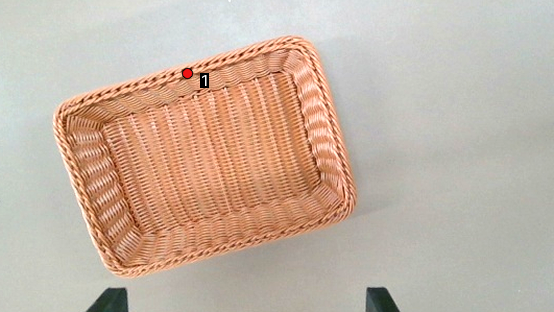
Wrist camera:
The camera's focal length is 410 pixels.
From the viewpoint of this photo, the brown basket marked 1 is 49.2 cm away.
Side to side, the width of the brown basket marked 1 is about 23.8 cm.
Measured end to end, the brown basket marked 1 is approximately 34.1 cm.
